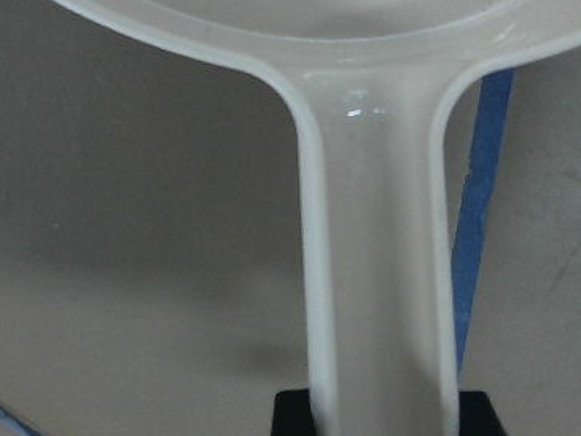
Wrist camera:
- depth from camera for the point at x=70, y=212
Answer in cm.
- Somewhere near 24.3 centimetres.
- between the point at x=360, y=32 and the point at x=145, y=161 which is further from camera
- That would be the point at x=145, y=161.
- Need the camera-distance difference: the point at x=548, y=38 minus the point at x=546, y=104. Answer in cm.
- Just about -8.1 centimetres.
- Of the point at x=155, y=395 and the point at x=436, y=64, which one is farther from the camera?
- It's the point at x=155, y=395.
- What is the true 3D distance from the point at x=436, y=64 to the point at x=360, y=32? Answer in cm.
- I get 4.6 centimetres.
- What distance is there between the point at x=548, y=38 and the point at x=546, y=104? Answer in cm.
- Roughly 8.5 centimetres.
